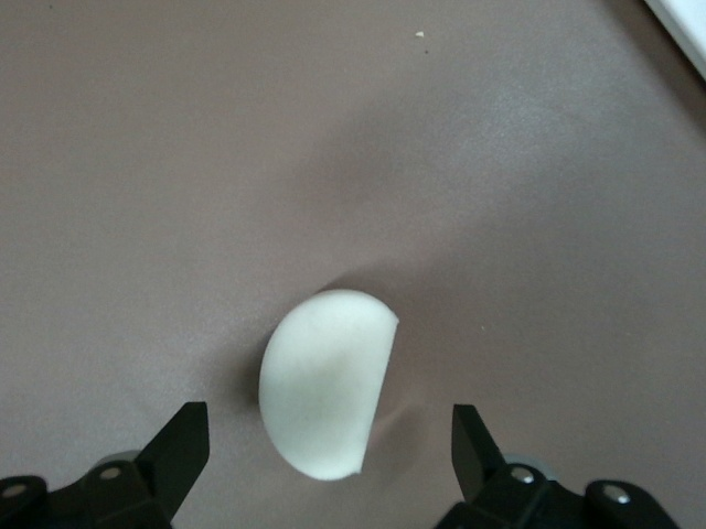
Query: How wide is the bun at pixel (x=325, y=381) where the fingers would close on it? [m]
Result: 0.044 metres
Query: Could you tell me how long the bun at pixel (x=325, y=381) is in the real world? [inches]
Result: 2.5 inches
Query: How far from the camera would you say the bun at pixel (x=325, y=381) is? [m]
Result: 0.146 metres
